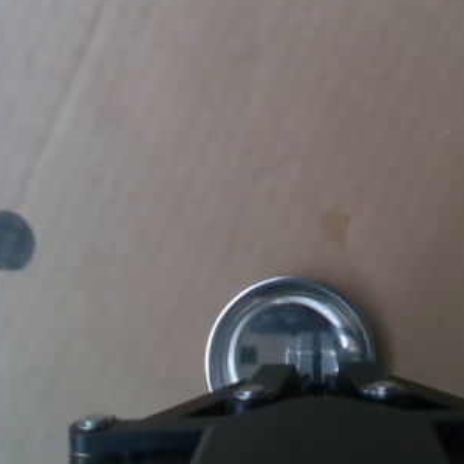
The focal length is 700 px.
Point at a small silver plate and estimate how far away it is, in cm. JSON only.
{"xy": [286, 324], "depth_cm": 25.3}
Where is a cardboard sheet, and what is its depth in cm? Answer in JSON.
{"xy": [183, 79], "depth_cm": 26.3}
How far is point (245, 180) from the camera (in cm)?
26.4
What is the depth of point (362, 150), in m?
0.27
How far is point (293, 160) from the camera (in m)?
0.26
